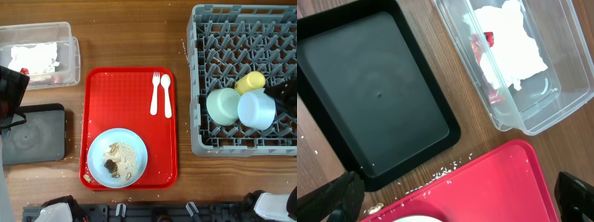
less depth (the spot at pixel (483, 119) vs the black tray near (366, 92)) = the black tray near (366, 92)
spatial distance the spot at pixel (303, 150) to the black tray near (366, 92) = 5.1 in
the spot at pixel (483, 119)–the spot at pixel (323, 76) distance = 11.5 in
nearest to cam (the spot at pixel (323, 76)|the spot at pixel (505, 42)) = the spot at pixel (323, 76)
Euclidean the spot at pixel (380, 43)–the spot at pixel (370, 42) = 0.6 in
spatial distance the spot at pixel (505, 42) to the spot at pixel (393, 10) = 8.5 in
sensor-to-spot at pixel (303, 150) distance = 12.9 in
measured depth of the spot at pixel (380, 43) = 13.9 in
